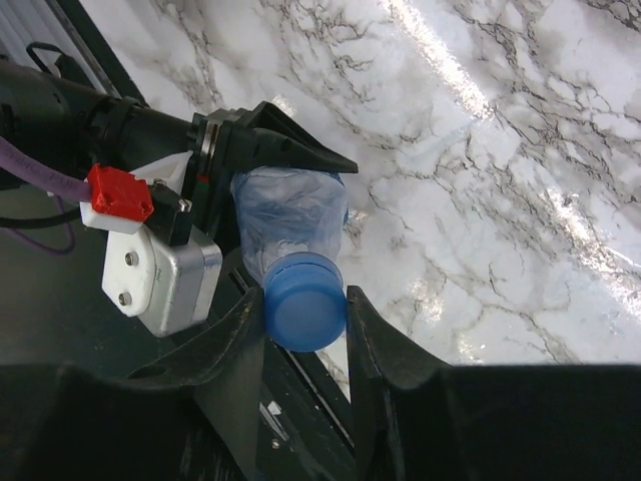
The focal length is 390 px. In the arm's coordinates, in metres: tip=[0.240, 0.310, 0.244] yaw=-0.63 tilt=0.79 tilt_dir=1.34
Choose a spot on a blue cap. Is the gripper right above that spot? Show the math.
Blue cap: at (305, 303)
Going straight down, the gripper lands at: (307, 294)
Error right in the picture ≈ 0.004 m
Error up in the picture ≈ 0.001 m
Picture right, in the arm's axes = (cos(yaw), sin(yaw)) = (cos(-0.63), sin(-0.63)) = (0.808, -0.589)
Picture up, in the arm's axes = (-sin(yaw), cos(yaw)) = (0.589, 0.808)
Move = error right × picture right + error up × picture up = 0.004 × (0.808, -0.589) + 0.001 × (0.589, 0.808) = (0.004, -0.002) m
New position = tip + move = (0.240, 0.310) + (0.004, -0.002) = (0.244, 0.308) m
Distance to move = √(0.004² + (-0.002)²) = 0.004 m
Lined up (within 0.02 m)? 0.004 < 0.02, so yes
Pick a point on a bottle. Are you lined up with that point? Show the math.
Bottle: at (290, 209)
Going straight down, the gripper lands at: (307, 294)
Error right in the picture ≈ -0.033 m
Error up in the picture ≈ 0.028 m
Picture right, in the arm's axes = (cos(yaw), sin(yaw)) = (cos(-0.63), sin(-0.63)) = (0.808, -0.589)
Picture up, in the arm's axes = (-sin(yaw), cos(yaw)) = (0.589, 0.808)
Move = error right × picture right + error up × picture up = -0.033 × (0.808, -0.589) + 0.028 × (0.589, 0.808) = (-0.010, 0.042) m
New position = tip + move = (0.240, 0.310) + (-0.010, 0.042) = (0.230, 0.352) m
Distance to move = √((-0.010)² + 0.042²) = 0.043 m
Lined up (within 0.02 m)? 0.043 ≥ 0.02, so no
